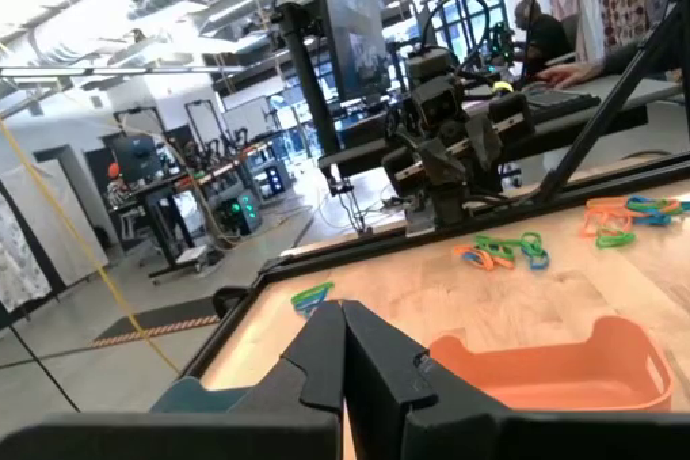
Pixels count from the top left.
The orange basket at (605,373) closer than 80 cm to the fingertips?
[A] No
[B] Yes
[B]
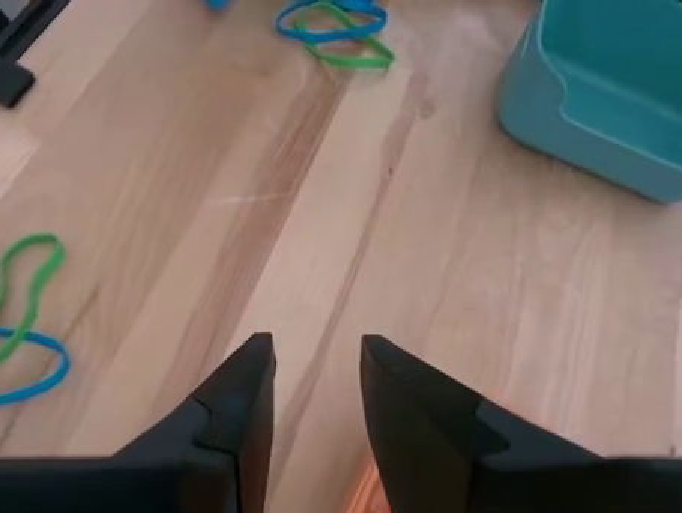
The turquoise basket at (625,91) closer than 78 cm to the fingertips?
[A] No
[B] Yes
[B]
